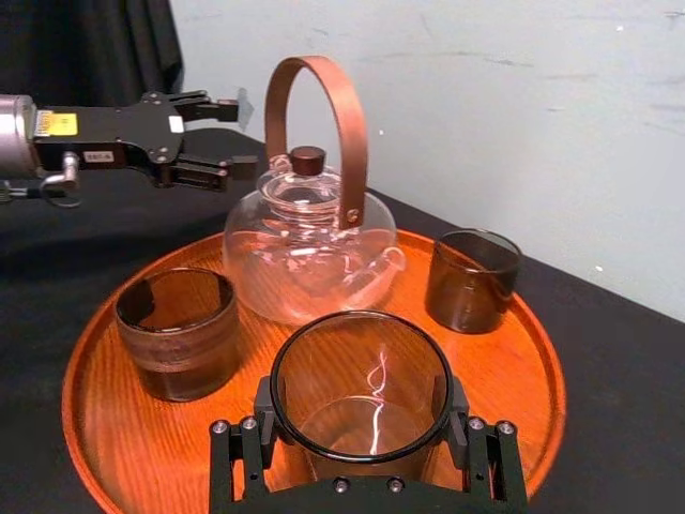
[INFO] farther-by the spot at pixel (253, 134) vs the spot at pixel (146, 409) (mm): 534
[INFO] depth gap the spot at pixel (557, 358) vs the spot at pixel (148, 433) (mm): 71
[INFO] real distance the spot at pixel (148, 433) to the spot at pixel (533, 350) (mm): 268
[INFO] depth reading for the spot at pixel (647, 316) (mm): 360
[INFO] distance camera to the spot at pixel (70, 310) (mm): 345
